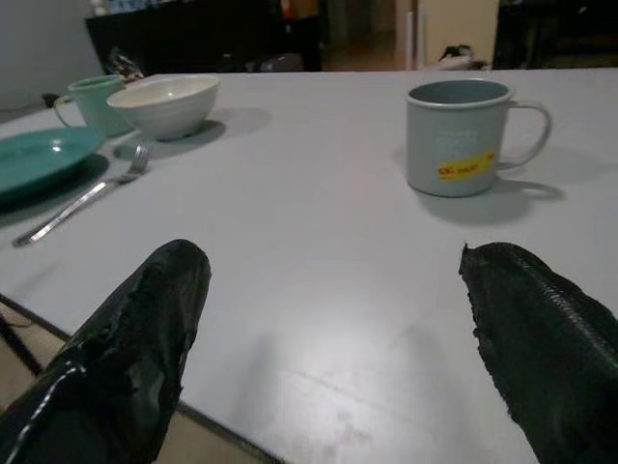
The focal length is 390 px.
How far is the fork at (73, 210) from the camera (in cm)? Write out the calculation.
Physical span: about 16.6 cm
Endpoints: (29, 244), (149, 153)
Span in the image = sqrt((149 - 29)^2 + (244 - 153)^2) = 151 px
Distance from the camera = focal length * physical span / span in the image = 390 * 16.6 / 151 = 42.9 cm
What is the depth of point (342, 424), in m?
0.176
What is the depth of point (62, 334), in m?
0.252
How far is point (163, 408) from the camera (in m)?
0.073
